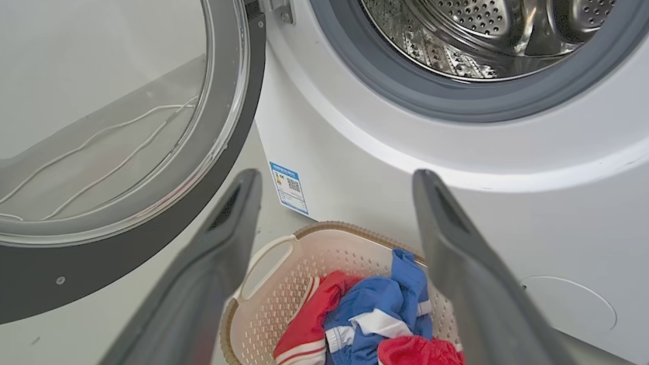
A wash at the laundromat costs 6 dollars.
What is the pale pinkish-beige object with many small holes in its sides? A laundry basket
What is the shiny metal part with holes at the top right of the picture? A washing machine drum
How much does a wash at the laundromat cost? 6 dollars
Can you estimate how far pixel 286,64 is from the machine seen at 611,177? Reply in plain English. The actual distance between the machine seen at 611,177 and pixel 286,64 is close to 399 millimeters.
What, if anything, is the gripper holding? The gripper is not holding anything.
What's the distance from my viewpoint to the machine seen at 611,177? Reply in plain English. The distance from the camera to the machine seen at 611,177 is 350 millimeters.
